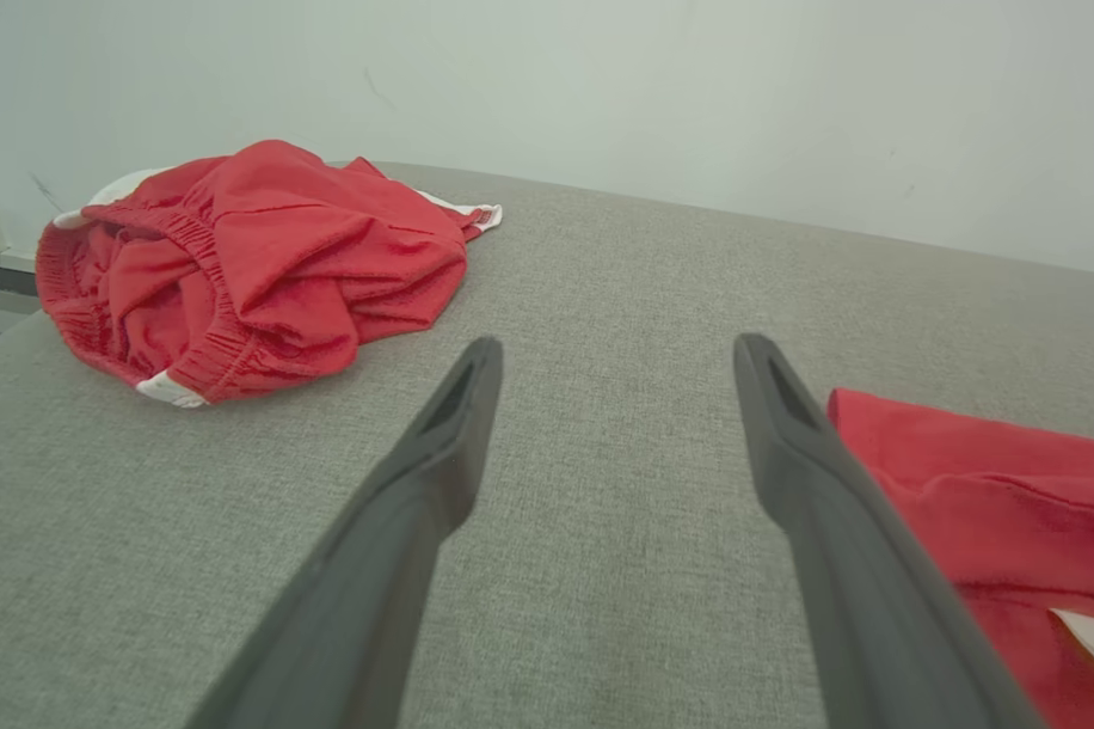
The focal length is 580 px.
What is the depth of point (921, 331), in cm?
32.0
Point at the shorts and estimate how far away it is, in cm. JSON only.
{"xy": [252, 264], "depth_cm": 23.1}
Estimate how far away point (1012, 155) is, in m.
0.576
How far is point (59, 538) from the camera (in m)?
0.182
